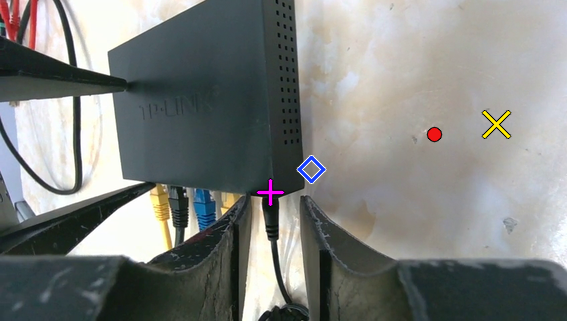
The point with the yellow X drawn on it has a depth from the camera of 10.0 cm.
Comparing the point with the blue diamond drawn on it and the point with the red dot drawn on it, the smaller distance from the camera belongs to the point with the red dot drawn on it.
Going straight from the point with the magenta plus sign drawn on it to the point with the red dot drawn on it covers 7.4 cm.
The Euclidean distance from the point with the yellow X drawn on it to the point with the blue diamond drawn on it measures 7.9 cm.
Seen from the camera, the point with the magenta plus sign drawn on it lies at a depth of 13.5 cm.
